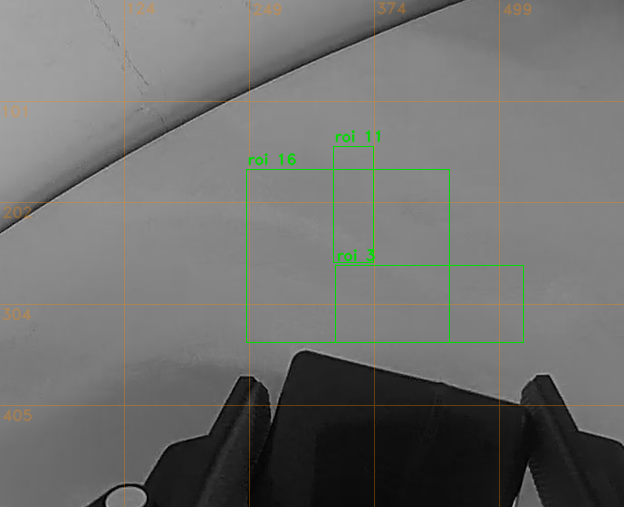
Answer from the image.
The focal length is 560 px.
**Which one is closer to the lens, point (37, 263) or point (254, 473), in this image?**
point (254, 473)

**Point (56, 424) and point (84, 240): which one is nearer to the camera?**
point (56, 424)

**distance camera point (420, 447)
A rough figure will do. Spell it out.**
one hundred two millimetres

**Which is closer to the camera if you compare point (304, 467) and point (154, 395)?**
point (304, 467)

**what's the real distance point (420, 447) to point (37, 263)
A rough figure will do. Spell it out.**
one hundred twenty-four millimetres

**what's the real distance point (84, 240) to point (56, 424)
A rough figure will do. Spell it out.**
fifty-four millimetres

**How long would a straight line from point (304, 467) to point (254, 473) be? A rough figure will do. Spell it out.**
ten millimetres

